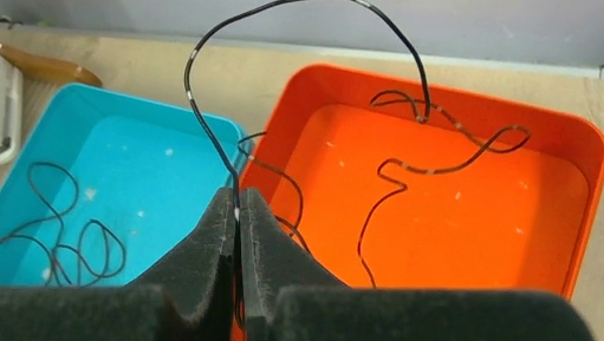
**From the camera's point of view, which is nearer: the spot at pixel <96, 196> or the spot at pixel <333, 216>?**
The spot at pixel <333, 216>.

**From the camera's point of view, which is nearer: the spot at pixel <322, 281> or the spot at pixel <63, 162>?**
The spot at pixel <322, 281>.

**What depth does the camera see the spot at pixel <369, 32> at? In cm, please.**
43.1 cm.

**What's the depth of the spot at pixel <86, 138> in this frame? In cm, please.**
43.7 cm.

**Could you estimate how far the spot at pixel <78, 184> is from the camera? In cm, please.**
42.3 cm.

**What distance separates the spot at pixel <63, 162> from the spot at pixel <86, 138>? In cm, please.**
3.1 cm.

